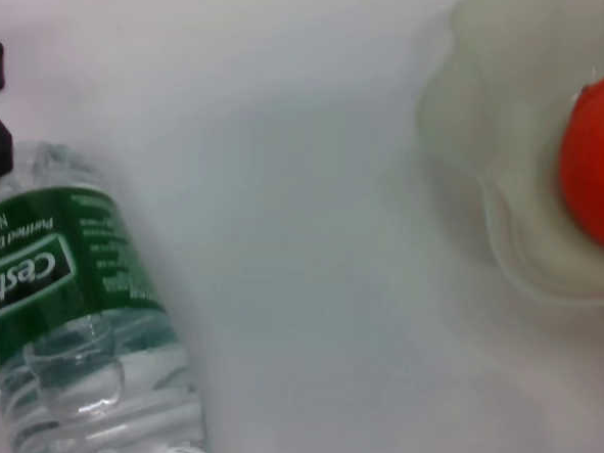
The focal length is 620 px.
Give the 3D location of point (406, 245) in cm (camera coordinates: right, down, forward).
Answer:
(4.7, 0.9, 27.6)

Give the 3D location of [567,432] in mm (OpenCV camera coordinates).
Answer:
(101, 78, 235)

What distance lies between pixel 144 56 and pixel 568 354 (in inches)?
9.89

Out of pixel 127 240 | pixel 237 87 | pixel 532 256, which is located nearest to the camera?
pixel 127 240

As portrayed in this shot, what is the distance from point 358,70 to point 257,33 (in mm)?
61

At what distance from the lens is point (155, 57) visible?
33.1 cm

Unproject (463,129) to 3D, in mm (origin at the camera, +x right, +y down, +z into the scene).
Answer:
(68, -41, 261)

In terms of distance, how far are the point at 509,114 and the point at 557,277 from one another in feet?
0.277

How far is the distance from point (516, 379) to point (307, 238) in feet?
0.342

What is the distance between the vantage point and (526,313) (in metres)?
0.260

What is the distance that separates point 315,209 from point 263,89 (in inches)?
3.06

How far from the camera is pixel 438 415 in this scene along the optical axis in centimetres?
23.8

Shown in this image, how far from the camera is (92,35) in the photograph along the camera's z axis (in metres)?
0.338

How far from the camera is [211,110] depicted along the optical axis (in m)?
0.313

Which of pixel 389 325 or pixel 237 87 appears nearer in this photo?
pixel 389 325

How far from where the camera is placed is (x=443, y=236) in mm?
279

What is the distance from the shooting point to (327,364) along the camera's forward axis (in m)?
0.247

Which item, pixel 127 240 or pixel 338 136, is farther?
pixel 338 136

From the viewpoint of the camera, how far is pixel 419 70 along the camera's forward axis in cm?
33.2

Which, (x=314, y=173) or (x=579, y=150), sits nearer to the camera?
(x=579, y=150)

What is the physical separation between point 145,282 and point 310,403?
0.078m

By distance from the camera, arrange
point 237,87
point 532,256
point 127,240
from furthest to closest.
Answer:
1. point 237,87
2. point 532,256
3. point 127,240

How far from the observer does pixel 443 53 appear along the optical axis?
33.9 cm
